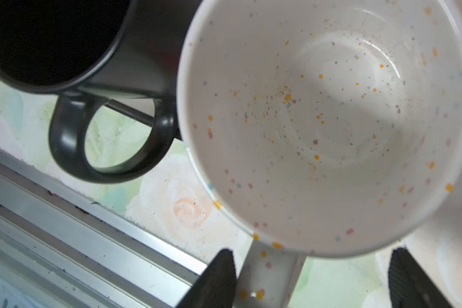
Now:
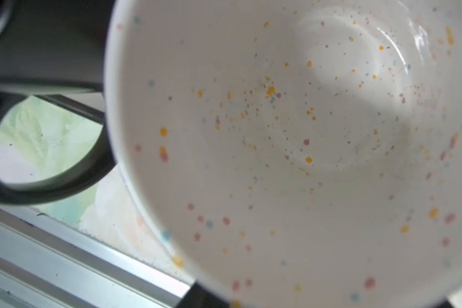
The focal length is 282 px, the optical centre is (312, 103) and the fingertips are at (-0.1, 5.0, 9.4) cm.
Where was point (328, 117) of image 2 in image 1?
[334, 121]
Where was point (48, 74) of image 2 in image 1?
[128, 84]
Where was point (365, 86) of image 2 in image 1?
[367, 98]
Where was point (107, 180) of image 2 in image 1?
[150, 175]
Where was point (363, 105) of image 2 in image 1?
[365, 113]
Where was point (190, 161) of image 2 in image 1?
[226, 141]
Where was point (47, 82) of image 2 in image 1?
[125, 90]
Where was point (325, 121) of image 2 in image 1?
[331, 125]
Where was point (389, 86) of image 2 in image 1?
[387, 98]
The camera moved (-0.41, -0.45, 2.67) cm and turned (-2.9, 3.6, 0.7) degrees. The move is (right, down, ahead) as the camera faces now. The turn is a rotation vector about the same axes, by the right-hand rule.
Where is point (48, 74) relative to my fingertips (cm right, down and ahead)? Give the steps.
Match in image 1: (128, 84)
Lens distortion: small
Corrected for the turn = (128, 84) rotated by (2.9, -3.6, -0.7) degrees = (100, 71)
Shift in x = 100 - 48 = 52 px
Pixels from centre = 100 - 312 = -212 px
Depth = (focal length × move right - pixels from centre × move ahead) / shift = (282 × (-0.41) - (-212) × 2.67) / 52 = (-115.62 - (-566.04)) / 52 = 450.42 / 52 = 8.7 cm
Right of the camera = (x - centre x) × depth / focal length = (48 - 312) × 8.7 / 282 = -8.1 cm
Down from the camera = (y - centre y) × depth / focal length = (74 - 103) × 8.7 / 282 = -0.9 cm
From the fingertips = (right, down, depth) - fingertips = (-8.1, -0.9, 8.7) - (-0.1, 5.0, 9.4) = (-8.0, -5.9, -0.7) cm
Between the fingers? no
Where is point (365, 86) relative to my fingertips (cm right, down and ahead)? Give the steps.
Match in image 1: (367, 98)
Lens distortion: small
Corrected for the turn = (367, 98) rotated by (2.9, -3.6, -0.7) degrees = (349, 83)
Shift in x = 349 - 365 = -16 px
Pixels from centre = 349 - 312 = 37 px
Depth = (focal length × move right - pixels from centre × move ahead) / shift = (282 × (-0.41) - 37 × 2.67) / (-16) = (-115.62 - 98.79) / (-16) = -214.41 / (-16) = 13.4 cm
Right of the camera = (x - centre x) × depth / focal length = (365 - 312) × 13.4 / 282 = 2.5 cm
Down from the camera = (y - centre y) × depth / focal length = (86 - 103) × 13.4 / 282 = -0.8 cm
From the fingertips = (right, down, depth) - fingertips = (2.5, -0.8, 13.4) - (-0.1, 5.0, 9.4) = (2.6, -5.8, 4.0) cm
Between the fingers? no
